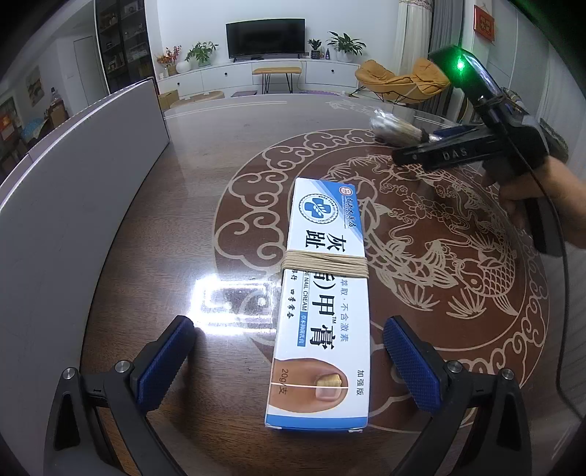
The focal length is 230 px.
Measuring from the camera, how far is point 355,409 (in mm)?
67

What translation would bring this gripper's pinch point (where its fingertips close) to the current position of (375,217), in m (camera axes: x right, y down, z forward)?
(0.067, -0.061, 0.029)

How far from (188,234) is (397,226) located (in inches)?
6.01

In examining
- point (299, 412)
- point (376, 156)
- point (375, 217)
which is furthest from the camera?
point (376, 156)

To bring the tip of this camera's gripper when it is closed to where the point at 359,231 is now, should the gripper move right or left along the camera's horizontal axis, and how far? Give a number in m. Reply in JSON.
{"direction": "right", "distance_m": 0.040}

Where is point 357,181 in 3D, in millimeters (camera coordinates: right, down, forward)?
(62, -63, 186)

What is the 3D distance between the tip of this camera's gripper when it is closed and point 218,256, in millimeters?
54

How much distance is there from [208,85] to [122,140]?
9.234 feet

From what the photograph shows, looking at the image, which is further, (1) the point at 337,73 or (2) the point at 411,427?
(1) the point at 337,73

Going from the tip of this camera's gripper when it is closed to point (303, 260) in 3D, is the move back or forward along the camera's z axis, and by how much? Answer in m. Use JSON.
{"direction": "back", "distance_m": 0.026}

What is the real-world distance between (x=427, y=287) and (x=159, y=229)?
0.633 feet

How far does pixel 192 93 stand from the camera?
212.6cm

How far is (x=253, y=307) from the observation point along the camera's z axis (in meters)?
0.119

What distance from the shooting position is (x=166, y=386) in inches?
2.82

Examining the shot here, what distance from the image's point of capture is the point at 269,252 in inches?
5.54

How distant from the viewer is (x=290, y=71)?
1.749m

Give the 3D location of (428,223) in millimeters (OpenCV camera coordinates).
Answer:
(116, -24, 158)

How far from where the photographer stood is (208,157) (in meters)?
0.212

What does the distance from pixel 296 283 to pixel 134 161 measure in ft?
0.658

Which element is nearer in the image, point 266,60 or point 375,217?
point 375,217

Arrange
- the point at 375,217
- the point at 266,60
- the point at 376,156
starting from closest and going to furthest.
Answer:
1. the point at 375,217
2. the point at 376,156
3. the point at 266,60

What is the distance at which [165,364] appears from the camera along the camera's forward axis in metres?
0.074

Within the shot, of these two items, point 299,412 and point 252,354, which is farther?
point 252,354

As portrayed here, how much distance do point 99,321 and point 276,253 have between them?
0.131 metres

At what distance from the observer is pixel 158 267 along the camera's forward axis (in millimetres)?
134

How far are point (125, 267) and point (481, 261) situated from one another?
27.5cm

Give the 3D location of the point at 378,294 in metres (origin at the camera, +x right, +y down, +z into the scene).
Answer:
(0.054, 0.024, 0.123)
